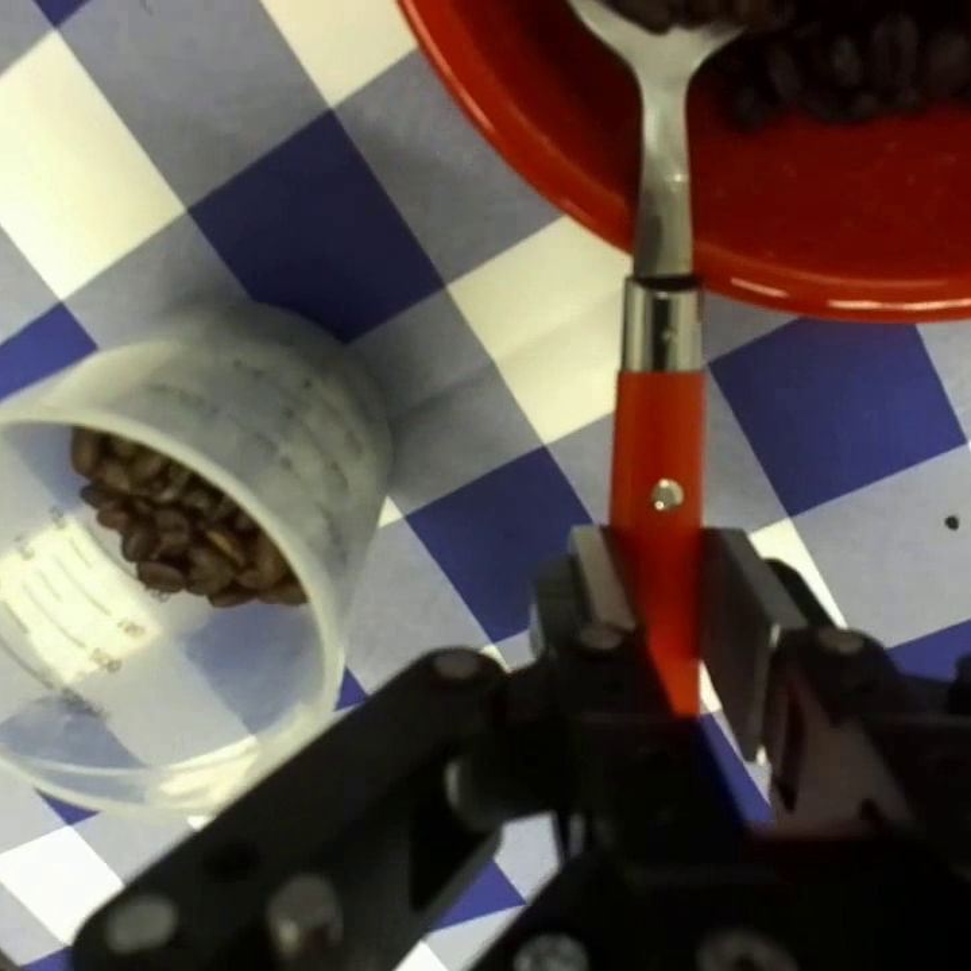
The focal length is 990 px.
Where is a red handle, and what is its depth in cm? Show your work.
Pixel: (662, 395)
Endpoints: (617, 541), (699, 543)
Size in the image = √((699 - 617)² + (543 - 541)²) = 82 px
Real size ≈ 1.3 cm
Depth = focal length × real size / size in the image = 990 × 1.3 / 82 = 15.7 cm
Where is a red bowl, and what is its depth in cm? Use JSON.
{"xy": [950, 213], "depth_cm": 16.7}
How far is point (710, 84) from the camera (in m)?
0.180
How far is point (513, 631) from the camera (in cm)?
25.6
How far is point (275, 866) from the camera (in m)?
0.090
